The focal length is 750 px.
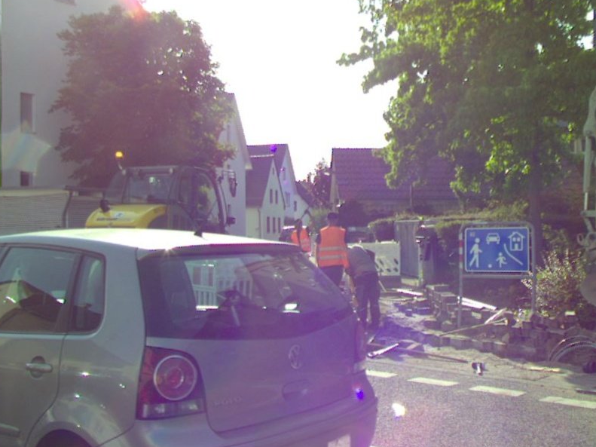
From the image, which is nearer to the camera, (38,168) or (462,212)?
(38,168)

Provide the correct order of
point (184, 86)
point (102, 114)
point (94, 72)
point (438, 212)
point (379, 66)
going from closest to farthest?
point (379, 66)
point (102, 114)
point (94, 72)
point (184, 86)
point (438, 212)

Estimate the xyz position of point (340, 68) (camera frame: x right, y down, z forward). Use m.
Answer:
(0.96, -3.45, 17.10)

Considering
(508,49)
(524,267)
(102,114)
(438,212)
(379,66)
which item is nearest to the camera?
(524,267)

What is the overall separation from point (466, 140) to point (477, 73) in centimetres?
255

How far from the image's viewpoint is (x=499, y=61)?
12.9 metres

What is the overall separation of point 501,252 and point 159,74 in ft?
57.7

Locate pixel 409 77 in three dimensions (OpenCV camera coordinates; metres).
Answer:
(2.08, -2.65, 13.98)

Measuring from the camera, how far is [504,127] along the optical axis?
14604 millimetres

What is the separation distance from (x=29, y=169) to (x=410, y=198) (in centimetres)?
1423

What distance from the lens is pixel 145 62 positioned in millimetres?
25706

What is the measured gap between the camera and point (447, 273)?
52.5ft

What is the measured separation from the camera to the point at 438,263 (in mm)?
16233

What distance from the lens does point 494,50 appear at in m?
12.9

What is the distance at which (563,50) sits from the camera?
13.0 metres

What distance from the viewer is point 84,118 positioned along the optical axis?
2500cm

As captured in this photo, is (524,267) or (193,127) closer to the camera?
(524,267)

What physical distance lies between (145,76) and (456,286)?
14.4 meters

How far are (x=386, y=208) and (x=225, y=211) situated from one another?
15.2m

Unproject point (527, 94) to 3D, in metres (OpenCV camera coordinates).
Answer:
(3.60, -1.96, 11.79)

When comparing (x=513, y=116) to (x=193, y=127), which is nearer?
(x=513, y=116)

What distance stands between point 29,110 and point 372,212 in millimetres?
13272

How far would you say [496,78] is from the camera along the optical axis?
43.5 ft
